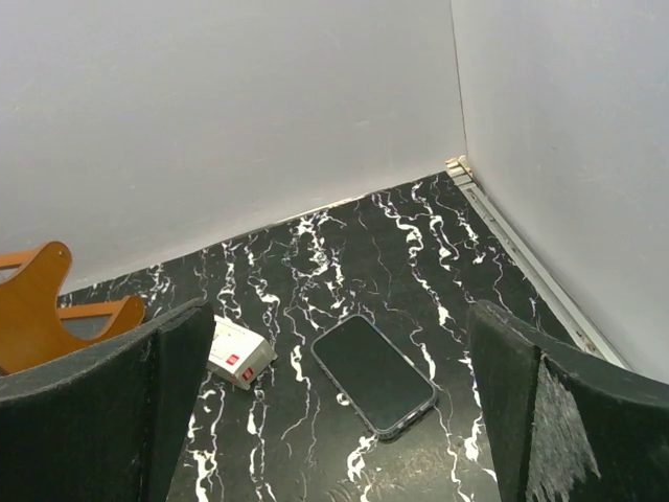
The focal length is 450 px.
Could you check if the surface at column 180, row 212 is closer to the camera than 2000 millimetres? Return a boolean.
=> true
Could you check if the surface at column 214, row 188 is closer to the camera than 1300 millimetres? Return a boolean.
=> true
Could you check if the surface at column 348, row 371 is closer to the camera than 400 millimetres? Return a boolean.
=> false
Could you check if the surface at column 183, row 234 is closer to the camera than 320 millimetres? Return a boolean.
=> false
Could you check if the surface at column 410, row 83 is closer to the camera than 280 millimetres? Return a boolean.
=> false
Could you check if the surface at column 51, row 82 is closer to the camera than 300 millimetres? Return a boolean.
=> false
